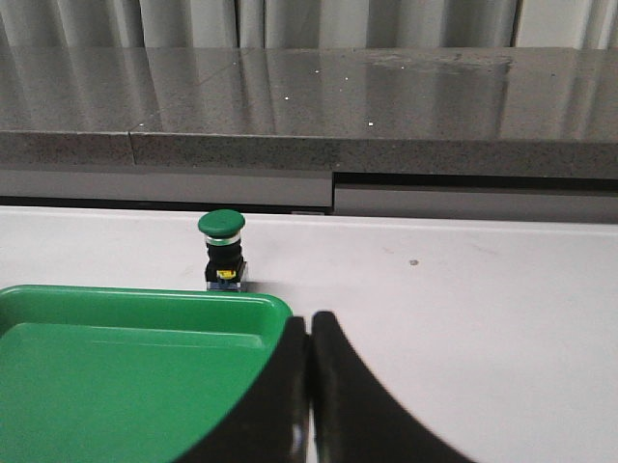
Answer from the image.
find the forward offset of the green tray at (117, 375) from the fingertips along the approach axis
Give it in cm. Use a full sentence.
In the gripper's forward direction, the gap from the tips to the green tray measures 18.2 cm.
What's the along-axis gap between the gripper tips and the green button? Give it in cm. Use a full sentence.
The forward offset of the green button from the gripper's fingertips along the approach axis is 26.3 cm.
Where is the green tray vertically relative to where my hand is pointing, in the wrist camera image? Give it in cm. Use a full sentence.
On the wrist cam picture, the green tray is away from where the fingers aim, vertically, by 15.3 cm down.
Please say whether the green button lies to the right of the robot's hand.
no
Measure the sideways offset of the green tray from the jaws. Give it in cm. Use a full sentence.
Centering the tool tip on the green tray calls for a sideways translation of 13.9 cm to the left.
